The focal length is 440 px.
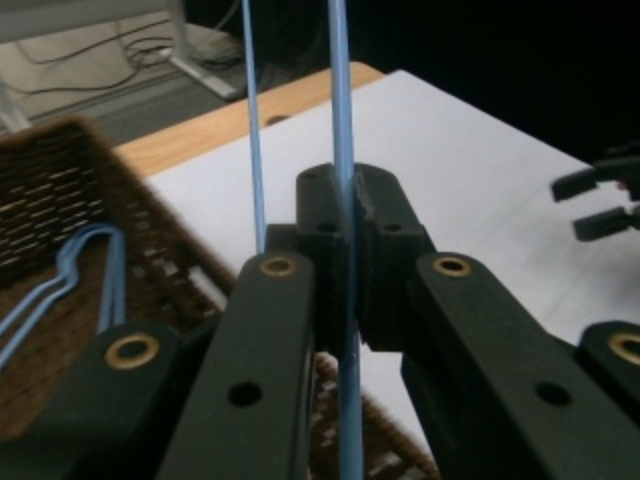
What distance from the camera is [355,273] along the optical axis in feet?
0.325

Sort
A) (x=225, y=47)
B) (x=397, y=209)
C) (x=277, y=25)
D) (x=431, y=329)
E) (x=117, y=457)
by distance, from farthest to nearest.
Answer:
(x=225, y=47) > (x=277, y=25) > (x=397, y=209) > (x=431, y=329) > (x=117, y=457)

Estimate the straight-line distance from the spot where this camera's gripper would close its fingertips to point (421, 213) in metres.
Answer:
0.391

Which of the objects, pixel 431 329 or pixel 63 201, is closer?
pixel 431 329

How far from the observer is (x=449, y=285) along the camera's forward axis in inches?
2.95

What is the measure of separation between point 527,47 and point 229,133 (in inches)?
32.44

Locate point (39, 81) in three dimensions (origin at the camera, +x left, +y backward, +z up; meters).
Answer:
(1.152, -1.745, 0.652)

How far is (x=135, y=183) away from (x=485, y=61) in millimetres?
1081

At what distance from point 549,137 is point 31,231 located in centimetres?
109.8

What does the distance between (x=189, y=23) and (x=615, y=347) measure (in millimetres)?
2307

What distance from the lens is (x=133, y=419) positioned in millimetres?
51

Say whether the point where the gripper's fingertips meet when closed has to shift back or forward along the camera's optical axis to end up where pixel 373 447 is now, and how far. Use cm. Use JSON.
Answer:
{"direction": "forward", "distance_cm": 10.6}

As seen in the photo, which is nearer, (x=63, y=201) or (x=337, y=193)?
(x=337, y=193)

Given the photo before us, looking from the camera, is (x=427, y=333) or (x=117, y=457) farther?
(x=427, y=333)

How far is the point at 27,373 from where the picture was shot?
30.6 centimetres

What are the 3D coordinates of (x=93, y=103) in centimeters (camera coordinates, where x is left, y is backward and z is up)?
(89.7, -169.0, 54.2)

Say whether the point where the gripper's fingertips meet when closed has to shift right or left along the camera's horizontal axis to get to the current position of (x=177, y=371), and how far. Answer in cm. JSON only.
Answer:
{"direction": "left", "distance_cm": 2.3}

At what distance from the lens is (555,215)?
1.666 feet

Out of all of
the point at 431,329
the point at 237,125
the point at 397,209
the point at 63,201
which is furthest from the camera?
the point at 237,125

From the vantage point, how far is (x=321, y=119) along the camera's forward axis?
59.0cm

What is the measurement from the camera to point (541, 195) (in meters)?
0.531

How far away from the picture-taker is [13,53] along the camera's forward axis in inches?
73.48

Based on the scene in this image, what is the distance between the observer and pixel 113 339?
64mm

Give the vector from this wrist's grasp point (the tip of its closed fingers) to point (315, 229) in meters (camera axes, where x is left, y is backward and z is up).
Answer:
(0.004, 0.018, -0.002)

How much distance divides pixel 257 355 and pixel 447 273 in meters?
0.038

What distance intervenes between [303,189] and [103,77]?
6.818 ft

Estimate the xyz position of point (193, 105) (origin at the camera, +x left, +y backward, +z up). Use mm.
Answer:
(522, -1773, 555)
